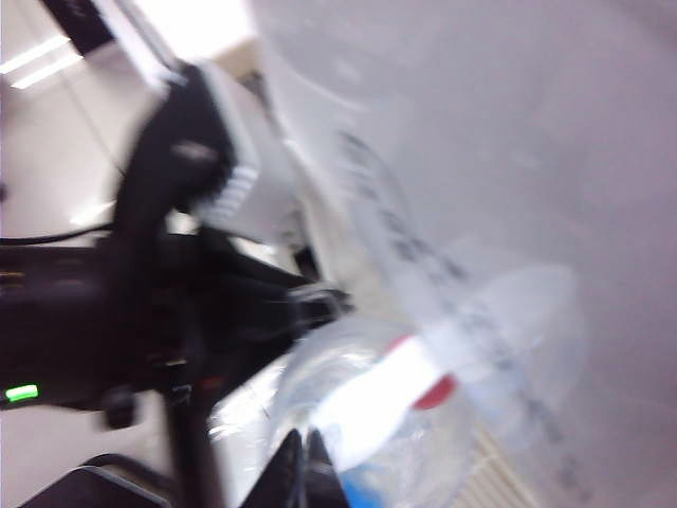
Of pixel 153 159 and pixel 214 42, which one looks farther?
pixel 214 42

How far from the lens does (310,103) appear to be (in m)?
0.107

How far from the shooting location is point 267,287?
0.685 feet

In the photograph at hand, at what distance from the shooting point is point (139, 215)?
5.77 inches

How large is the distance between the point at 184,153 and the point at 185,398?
90 millimetres

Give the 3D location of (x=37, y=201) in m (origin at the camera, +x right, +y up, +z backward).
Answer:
(-0.720, 0.119, -1.133)

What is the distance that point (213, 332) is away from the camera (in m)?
0.172

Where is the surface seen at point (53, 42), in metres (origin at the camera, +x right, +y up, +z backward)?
(-0.822, 0.592, -1.360)

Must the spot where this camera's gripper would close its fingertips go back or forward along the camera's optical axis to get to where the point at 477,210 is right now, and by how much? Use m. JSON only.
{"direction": "back", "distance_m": 0.028}

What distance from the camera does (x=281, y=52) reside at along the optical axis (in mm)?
107

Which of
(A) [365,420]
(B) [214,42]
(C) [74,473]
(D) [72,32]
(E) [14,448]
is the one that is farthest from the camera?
(D) [72,32]

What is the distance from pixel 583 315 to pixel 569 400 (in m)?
0.022

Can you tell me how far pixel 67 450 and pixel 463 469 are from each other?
3.176 feet

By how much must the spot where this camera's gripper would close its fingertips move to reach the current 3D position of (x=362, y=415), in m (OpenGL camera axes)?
(0.014, -0.007, -0.035)

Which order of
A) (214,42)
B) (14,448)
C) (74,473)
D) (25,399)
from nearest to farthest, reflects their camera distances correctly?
(25,399)
(214,42)
(74,473)
(14,448)

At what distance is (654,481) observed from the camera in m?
0.066

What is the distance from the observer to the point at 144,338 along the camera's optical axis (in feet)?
0.546

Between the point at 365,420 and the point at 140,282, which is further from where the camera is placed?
the point at 140,282

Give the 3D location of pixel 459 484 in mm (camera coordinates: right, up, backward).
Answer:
(39, -78, -163)

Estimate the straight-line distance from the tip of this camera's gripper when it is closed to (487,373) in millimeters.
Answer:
41

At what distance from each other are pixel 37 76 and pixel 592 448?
1598 mm

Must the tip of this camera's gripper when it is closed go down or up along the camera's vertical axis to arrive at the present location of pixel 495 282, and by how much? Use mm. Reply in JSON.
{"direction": "up", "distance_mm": 33}

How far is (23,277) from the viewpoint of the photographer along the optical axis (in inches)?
6.08

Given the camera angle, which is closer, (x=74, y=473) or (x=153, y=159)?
(x=153, y=159)

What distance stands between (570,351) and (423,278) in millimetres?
41

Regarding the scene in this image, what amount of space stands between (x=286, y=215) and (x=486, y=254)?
79 mm

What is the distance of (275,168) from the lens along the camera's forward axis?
13.3 cm
